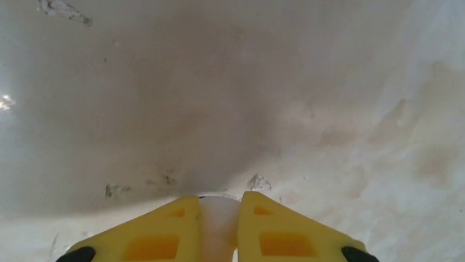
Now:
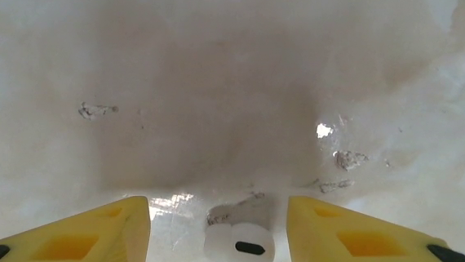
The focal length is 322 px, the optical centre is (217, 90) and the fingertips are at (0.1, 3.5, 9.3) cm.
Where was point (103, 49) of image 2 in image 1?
out of view
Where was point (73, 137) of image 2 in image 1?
[7, 20]
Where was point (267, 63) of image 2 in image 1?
[261, 72]
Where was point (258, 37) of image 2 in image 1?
[271, 45]
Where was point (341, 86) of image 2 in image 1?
[294, 124]
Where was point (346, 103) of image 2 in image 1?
[288, 139]
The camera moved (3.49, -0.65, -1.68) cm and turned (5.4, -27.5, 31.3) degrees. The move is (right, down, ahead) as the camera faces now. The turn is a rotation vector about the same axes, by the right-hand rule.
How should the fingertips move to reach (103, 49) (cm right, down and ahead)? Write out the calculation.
Same point in image 1: out of view, so can't triangulate
Depth by eye ~ 9.3 cm
Right of the camera = (x - centre x) * depth / focal length = (103 - 217) * 9.3 / 322 = -3.3 cm
Down from the camera = (y - centre y) * depth / focal length = (49 - 90) * 9.3 / 322 = -1.2 cm
From the fingertips = (right, down, depth) - fingertips = (-3.3, -1.2, 9.3) - (0.1, 3.5, 9.3) = (-3.4, -4.7, 0.0) cm
Between the fingers? no
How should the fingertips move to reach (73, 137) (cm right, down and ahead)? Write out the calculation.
Same point in image 1: (7, 20)
Lens distortion: small
Corrected for the turn = (7, 20) rotated by (-5.4, 27.5, -31.3) degrees = (183, 121)
Parallax in x = 183 - 73 = 110 px
Pixels from centre = 183 - 217 = -34 px
Depth = (focal length * move right - pixels from centre * move ahead) / parallax = (322 * 3.49 - (-34) * (-1.68)) / 110 = (1123.78 - 57.12) / 110 = 1066.66 / 110 = 9.7 cm
Right of the camera = (x - centre x) * depth / focal length = (73 - 217) * 9.7 / 322 = -4.3 cm
Down from the camera = (y - centre y) * depth / focal length = (137 - 90) * 9.7 / 322 = 1.4 cm
From the fingertips = (right, down, depth) - fingertips = (-4.3, 1.4, 9.7) - (0.1, 3.5, 9.3) = (-4.4, -2.1, 0.4) cm
Between the fingers? maybe
